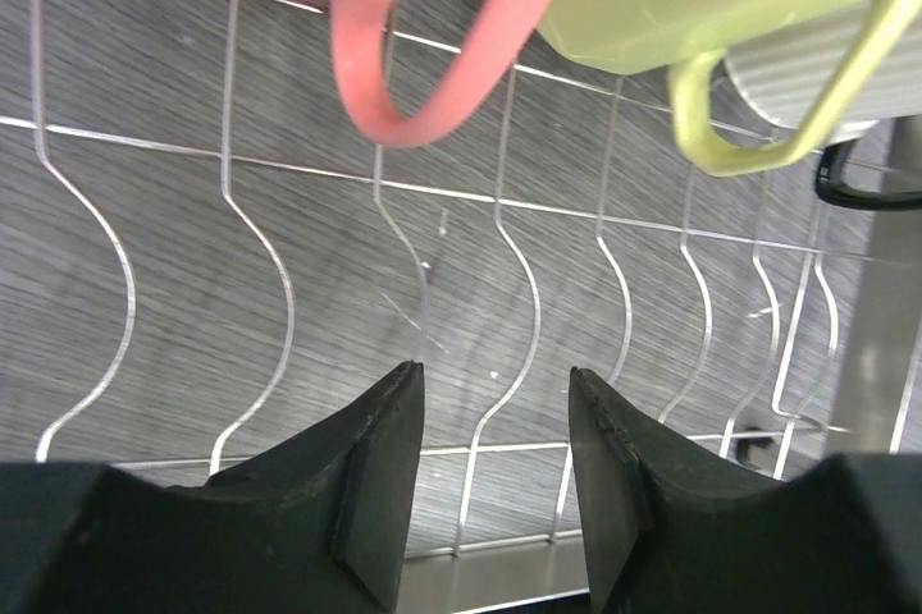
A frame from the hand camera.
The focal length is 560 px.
Horizontally, the gripper falls on this side of the yellow mug seen at <624, 37> in the photo: left
toward the yellow mug seen at <624, 37>, the camera-relative depth direction for the pink-handled mug seen at <503, 26>: farther
